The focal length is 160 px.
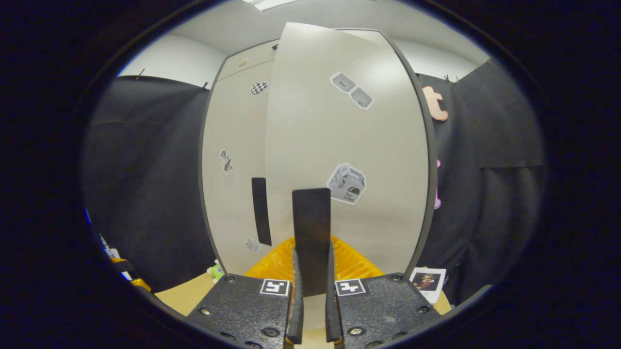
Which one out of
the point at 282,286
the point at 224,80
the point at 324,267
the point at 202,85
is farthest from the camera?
the point at 202,85

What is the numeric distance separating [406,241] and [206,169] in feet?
1.577

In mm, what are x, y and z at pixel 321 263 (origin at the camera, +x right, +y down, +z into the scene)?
(9, 85, 119)

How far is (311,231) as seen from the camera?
4.66 inches

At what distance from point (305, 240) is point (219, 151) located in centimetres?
32.9

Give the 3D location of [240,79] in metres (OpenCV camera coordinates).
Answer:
(-0.191, -0.300, 0.305)

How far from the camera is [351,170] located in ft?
0.635

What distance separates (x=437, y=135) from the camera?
0.634 metres

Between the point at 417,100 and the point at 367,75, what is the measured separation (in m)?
0.106

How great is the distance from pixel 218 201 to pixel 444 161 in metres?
1.030

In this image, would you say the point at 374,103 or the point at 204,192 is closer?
the point at 374,103

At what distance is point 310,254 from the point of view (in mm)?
119

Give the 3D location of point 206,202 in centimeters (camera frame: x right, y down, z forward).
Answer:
(-28.7, 7.6, 35.3)

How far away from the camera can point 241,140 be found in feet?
1.015

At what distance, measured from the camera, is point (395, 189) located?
0.203m

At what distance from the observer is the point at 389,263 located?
218 millimetres

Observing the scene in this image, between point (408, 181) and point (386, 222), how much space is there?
0.256 ft

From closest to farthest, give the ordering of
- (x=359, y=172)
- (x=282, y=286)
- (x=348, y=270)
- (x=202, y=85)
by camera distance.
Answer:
(x=282, y=286)
(x=348, y=270)
(x=359, y=172)
(x=202, y=85)

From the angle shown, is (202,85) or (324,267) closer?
(324,267)

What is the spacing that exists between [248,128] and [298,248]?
0.965 ft

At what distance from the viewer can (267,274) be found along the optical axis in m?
0.076

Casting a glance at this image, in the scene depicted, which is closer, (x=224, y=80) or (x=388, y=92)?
(x=388, y=92)

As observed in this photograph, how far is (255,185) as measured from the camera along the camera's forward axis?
0.873 ft
